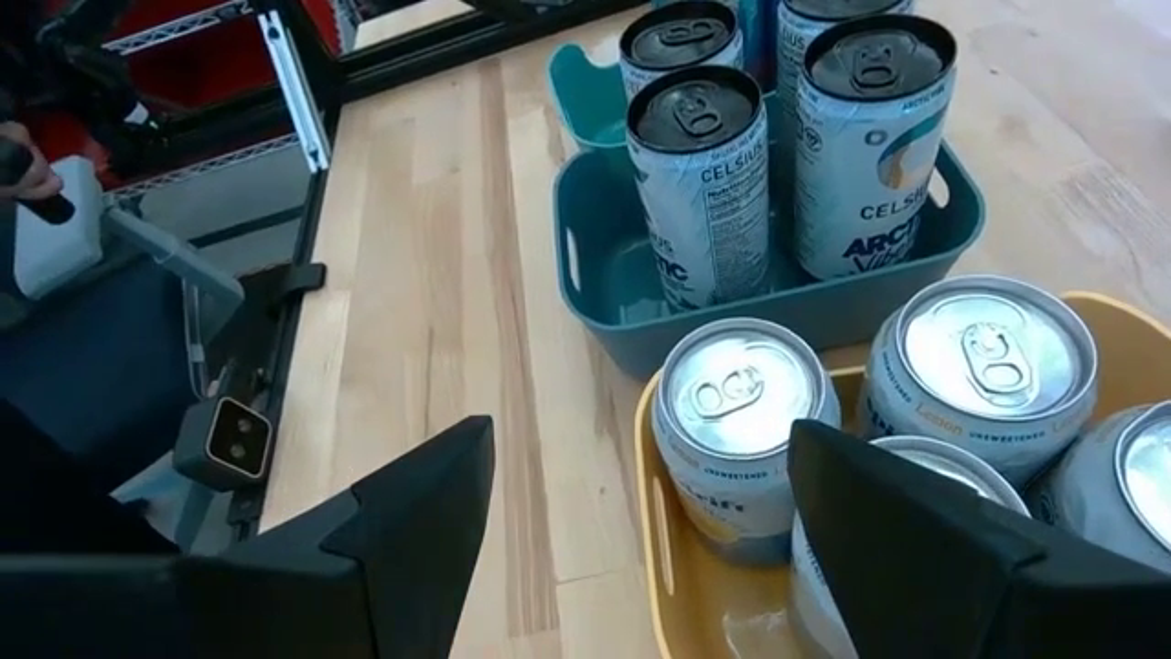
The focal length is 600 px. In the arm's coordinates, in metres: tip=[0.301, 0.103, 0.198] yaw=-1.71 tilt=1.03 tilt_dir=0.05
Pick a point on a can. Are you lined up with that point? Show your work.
Can: at (745, 383)
Spot straight below the gripper: (748, 631)
Error right in the image: about 0.020 m
Error up in the image: about 0.055 m
Image right, in the arm's axes = (cos(yaw), sin(yaw)) = (cos(-1.71), sin(-1.71)) = (-0.139, -0.990)
Image up, in the arm's axes = (-sin(yaw), cos(yaw)) = (0.990, -0.139)
Move = error right * image right + error up * image up = 0.020 * (-0.139, -0.990) + 0.055 * (0.990, -0.139) = (0.052, -0.027) m
New position = tip + move = (0.301, 0.103) + (0.052, -0.027) = (0.353, 0.076) m
Distance to move = sqrt(0.052^2 + (-0.027)^2) = 0.059 m
Lined up (within 0.02 m)? 0.059 >= 0.02, so no
